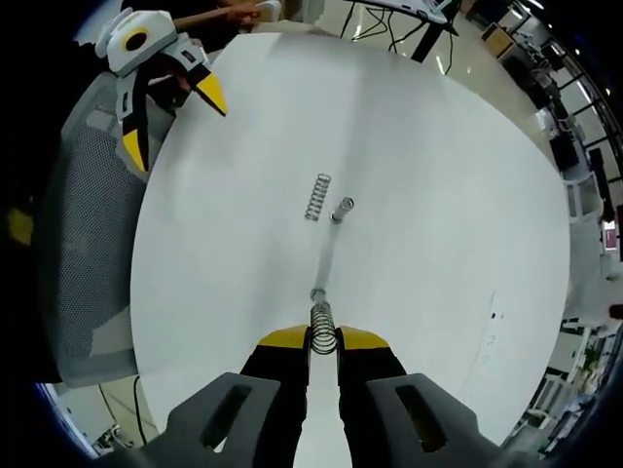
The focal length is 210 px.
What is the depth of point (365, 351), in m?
0.079
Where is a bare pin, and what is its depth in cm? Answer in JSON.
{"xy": [341, 209], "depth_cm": 18.0}
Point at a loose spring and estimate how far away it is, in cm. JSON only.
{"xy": [318, 195], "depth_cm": 23.1}
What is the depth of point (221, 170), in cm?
22.4
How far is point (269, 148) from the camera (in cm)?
23.2
